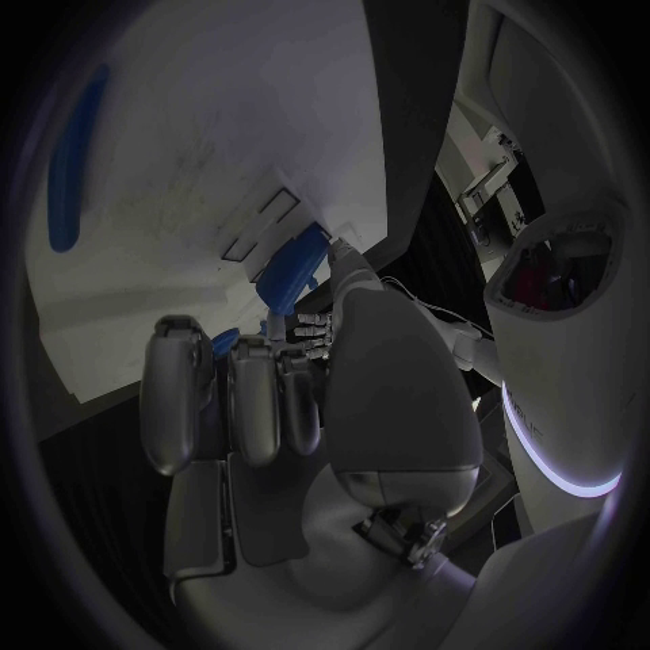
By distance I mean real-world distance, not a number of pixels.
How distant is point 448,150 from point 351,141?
55.04 inches

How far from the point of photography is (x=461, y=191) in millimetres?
921

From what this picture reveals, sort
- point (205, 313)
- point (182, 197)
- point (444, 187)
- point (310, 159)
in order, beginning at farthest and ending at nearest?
point (444, 187), point (205, 313), point (310, 159), point (182, 197)

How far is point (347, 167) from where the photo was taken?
11.6cm

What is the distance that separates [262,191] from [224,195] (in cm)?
2.2

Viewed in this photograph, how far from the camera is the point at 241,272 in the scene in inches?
6.42

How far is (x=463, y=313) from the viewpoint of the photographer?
1.037 metres

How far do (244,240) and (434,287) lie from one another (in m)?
1.316

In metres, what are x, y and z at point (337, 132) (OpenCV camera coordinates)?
(0.010, -0.092, 0.085)

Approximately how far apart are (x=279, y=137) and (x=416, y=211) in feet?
0.969

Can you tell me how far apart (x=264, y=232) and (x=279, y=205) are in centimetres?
2.2

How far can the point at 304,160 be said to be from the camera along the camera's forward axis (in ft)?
0.308

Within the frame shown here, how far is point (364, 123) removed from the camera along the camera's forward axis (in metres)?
0.087

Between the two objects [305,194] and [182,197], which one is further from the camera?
[305,194]

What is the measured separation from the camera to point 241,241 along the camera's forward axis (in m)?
0.107

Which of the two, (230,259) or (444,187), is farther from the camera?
(444,187)

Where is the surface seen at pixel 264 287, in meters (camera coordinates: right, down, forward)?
(-0.043, -0.023, 0.137)

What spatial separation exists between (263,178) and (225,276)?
0.287 feet

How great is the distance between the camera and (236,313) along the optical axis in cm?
23.6

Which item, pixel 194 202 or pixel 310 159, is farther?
pixel 310 159

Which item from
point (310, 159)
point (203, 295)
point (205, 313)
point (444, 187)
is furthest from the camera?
point (444, 187)

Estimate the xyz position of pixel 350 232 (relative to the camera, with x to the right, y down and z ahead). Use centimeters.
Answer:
(3.6, -8.9, 20.7)

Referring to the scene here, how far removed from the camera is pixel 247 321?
0.954ft
